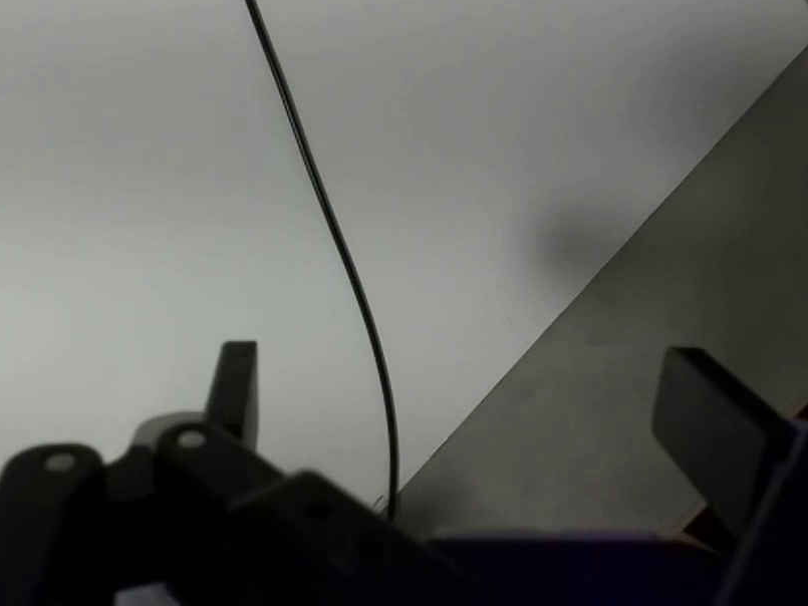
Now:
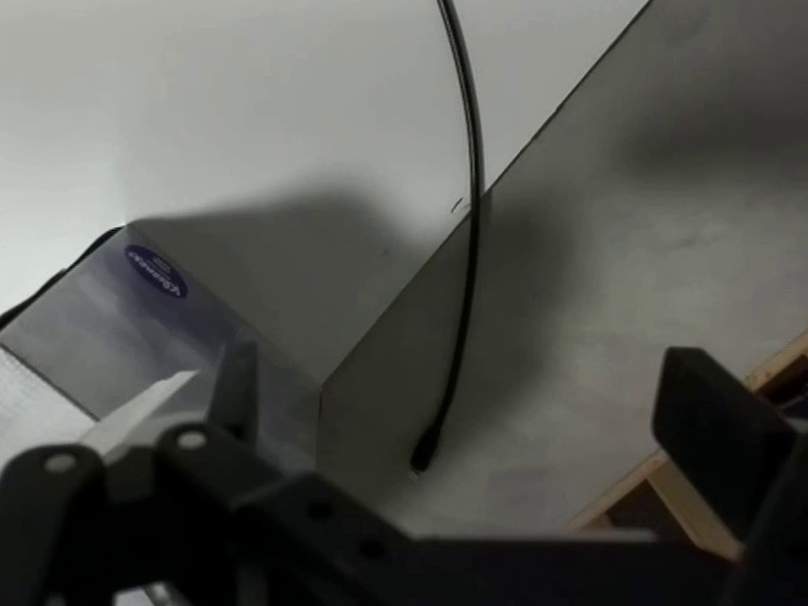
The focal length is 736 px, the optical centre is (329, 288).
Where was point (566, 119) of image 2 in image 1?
[457, 443]
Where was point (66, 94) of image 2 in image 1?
[92, 402]
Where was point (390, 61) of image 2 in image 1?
[343, 396]
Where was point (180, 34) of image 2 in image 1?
[192, 366]
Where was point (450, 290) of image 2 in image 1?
hidden
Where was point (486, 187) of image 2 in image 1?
[401, 487]
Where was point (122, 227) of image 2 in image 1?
hidden
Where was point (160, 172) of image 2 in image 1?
hidden
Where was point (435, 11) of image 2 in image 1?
[375, 365]
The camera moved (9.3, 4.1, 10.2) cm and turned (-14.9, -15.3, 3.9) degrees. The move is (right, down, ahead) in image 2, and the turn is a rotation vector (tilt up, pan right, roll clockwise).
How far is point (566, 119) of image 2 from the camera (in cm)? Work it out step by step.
In image 1: (457, 443)
Lens distortion: small
Corrected for the turn = (457, 443) rotated by (14.9, 15.3, -3.9) degrees = (675, 237)
Shift in y = 237 - 119 = 118 px
Pixels from centre = 237 - 288 = -51 px
Depth = (focal length * move down - pixels from centre * move ahead) / shift = (736 * 4.1 - (-51) * 10.2) / 118 = (3017.6 - (-520.2)) / 118 = 3537.8 / 118 = 30.0 cm
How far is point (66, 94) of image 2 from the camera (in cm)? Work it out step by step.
In image 1: (92, 402)
Lens distortion: small
Corrected for the turn = (92, 402) rotated by (14.9, 15.3, -3.9) degrees = (299, 216)
Shift in x = 299 - 66 = 233 px
Pixels from centre = 299 - 329 = -30 px
Depth = (focal length * move right - pixels from centre * move ahead) / shift = (736 * 9.3 - (-30) * 10.2) / 233 = (6844.8 - (-306)) / 233 = 7150.8 / 233 = 30.7 cm
